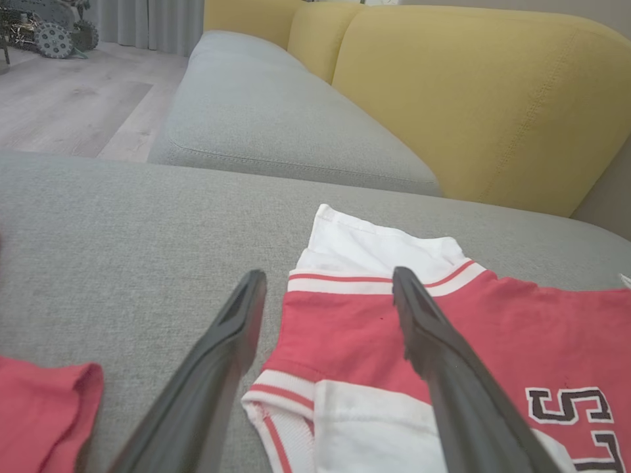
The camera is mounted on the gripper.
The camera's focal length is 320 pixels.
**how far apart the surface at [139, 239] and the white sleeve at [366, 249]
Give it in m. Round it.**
~0.17 m

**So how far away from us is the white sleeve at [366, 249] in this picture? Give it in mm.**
~270 mm

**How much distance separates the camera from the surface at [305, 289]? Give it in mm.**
~204 mm

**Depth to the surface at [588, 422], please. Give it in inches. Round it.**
~7 in

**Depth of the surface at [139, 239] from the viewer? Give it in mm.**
~229 mm

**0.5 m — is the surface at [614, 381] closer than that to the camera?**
yes

